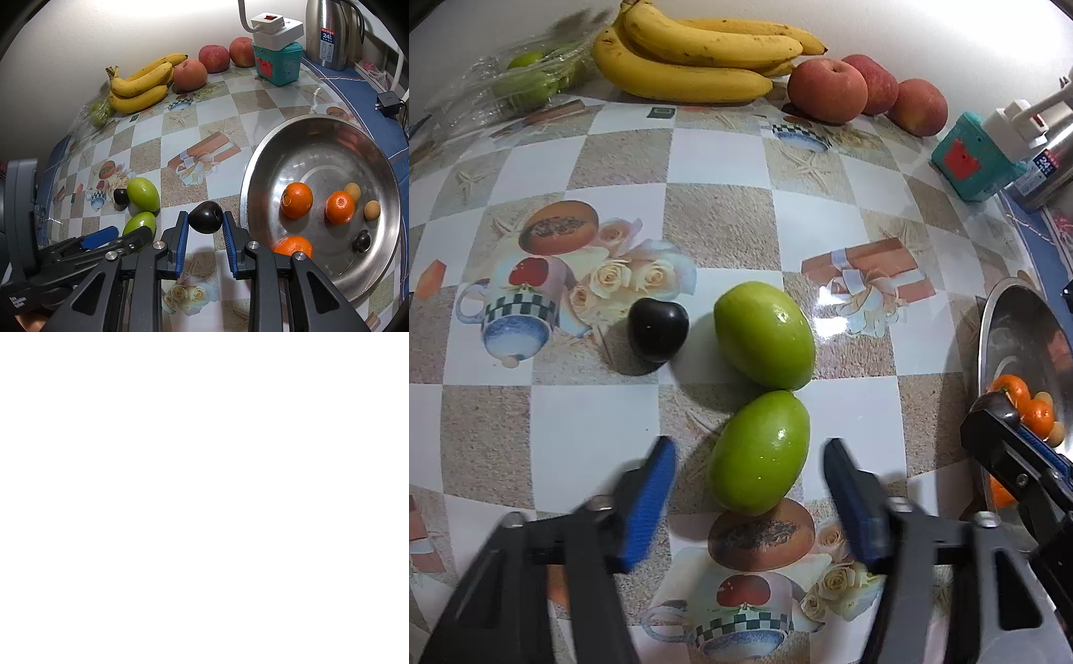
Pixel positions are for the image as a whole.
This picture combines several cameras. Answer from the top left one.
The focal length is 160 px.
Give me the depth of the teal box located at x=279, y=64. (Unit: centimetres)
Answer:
19.8 centimetres
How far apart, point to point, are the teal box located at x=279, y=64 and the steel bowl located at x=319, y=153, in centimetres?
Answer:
16.8 centimetres
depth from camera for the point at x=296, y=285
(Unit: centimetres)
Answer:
5.0 centimetres
